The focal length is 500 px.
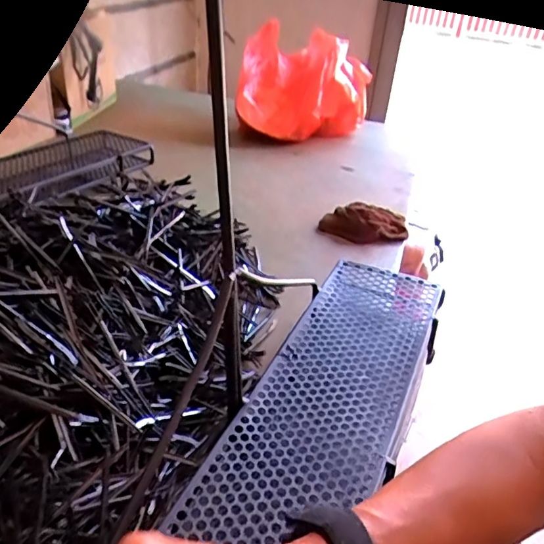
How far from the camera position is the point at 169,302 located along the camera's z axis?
579mm

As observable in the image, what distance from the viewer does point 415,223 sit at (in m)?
1.151

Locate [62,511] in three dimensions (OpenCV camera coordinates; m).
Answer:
(-0.171, 0.195, 0.412)

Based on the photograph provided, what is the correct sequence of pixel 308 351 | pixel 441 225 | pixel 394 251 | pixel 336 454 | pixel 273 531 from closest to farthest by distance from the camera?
pixel 273 531
pixel 336 454
pixel 308 351
pixel 394 251
pixel 441 225

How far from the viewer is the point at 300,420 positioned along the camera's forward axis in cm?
47.6

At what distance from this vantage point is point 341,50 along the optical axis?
1.170 m

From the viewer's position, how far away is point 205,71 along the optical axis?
6.113 feet

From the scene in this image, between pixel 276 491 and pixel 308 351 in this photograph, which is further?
pixel 308 351

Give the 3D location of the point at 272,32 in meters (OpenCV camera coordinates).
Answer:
(0.001, -0.568, 1.198)

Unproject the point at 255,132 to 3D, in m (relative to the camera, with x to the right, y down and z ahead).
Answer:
(-0.037, -0.323, 1.168)

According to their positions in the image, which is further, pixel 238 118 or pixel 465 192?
pixel 238 118

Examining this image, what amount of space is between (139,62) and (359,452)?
1.500 metres

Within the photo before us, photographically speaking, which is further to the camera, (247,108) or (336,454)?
(247,108)

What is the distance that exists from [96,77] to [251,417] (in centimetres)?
105.5

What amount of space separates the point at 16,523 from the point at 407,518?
30.6cm

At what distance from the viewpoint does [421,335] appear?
0.580 meters

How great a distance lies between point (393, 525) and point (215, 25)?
311mm

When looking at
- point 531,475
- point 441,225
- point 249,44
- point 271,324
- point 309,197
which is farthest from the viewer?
point 249,44

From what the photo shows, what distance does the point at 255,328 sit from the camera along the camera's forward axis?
27.18 inches

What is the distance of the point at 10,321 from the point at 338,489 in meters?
0.307

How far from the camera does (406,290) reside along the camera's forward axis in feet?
2.079

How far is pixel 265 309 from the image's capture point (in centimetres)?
72.4

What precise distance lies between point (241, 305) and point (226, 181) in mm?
369
